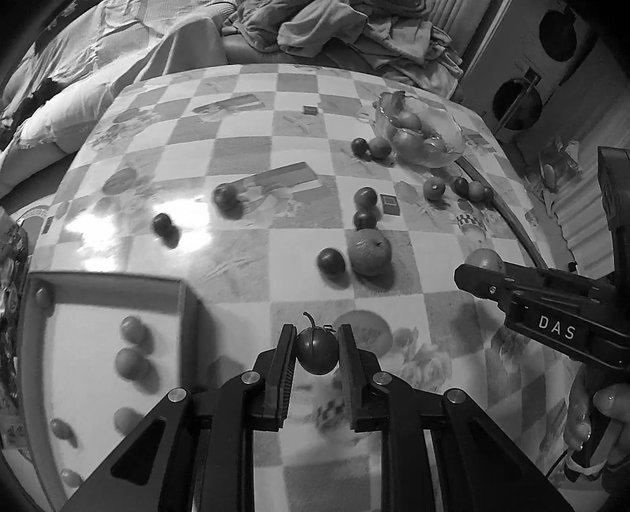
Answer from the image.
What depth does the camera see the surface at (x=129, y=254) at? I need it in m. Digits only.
0.172
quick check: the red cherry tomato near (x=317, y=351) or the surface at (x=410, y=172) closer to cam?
red cherry tomato near (x=317, y=351)
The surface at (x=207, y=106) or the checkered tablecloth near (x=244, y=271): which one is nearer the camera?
checkered tablecloth near (x=244, y=271)
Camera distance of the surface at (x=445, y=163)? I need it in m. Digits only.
0.251
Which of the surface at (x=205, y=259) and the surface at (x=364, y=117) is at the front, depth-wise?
surface at (x=205, y=259)
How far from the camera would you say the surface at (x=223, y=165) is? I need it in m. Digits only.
0.222
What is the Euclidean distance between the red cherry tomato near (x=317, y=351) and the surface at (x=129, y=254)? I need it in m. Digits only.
0.190
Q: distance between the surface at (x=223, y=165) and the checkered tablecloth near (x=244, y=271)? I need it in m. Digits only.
0.122
